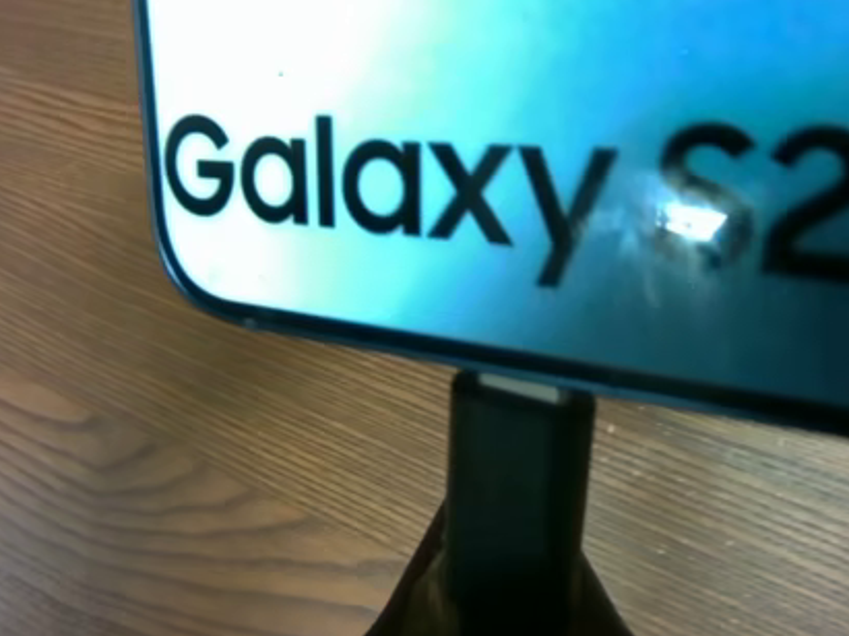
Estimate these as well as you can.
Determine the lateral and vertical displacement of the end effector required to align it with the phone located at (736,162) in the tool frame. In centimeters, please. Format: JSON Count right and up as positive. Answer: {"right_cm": 1.5, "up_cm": 6.0}
